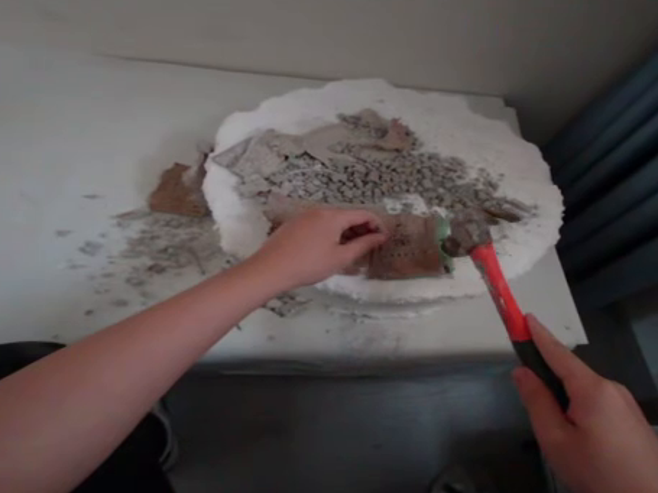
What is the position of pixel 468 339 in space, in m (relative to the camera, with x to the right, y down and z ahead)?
(0.168, 0.147, 0.540)

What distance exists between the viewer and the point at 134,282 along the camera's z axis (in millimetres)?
554

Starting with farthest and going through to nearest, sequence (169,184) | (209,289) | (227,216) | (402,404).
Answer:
(402,404) > (169,184) > (227,216) > (209,289)

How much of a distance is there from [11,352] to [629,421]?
0.424 meters

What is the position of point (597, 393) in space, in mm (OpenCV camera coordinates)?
(164, 119, 268)

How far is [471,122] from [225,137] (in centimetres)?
33.6

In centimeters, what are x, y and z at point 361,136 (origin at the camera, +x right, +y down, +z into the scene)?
(4.1, -18.3, 55.7)

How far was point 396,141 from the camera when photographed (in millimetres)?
556

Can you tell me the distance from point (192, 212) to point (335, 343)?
0.926ft

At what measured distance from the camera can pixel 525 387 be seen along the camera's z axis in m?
0.304

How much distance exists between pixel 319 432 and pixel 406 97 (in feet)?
2.438

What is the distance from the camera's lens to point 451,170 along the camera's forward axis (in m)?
0.551

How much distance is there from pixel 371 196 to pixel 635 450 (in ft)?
1.225

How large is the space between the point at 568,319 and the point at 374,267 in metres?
0.291

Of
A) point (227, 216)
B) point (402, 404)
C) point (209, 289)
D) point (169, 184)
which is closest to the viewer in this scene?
point (209, 289)

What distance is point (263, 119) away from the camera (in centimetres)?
57.5

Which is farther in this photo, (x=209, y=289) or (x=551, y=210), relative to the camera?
(x=551, y=210)

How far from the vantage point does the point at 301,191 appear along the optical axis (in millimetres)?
509

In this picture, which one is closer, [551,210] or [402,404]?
[551,210]

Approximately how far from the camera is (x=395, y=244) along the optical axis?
0.469 meters

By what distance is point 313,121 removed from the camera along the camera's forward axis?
0.578 meters

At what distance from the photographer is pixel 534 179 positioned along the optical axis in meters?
0.560
